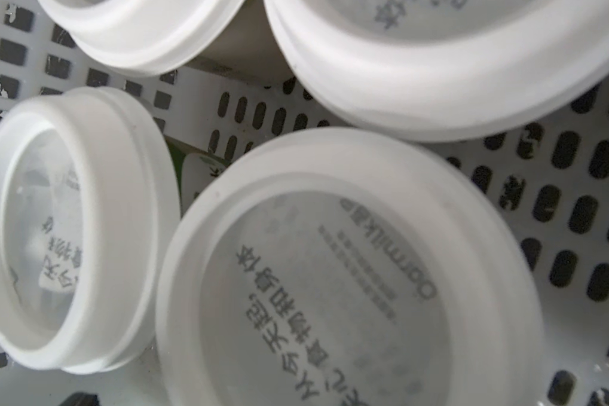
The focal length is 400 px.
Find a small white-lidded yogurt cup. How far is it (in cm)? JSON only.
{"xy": [349, 319], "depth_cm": 7.4}
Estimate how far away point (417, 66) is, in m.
0.06
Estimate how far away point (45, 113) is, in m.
0.10
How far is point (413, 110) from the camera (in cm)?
6.6
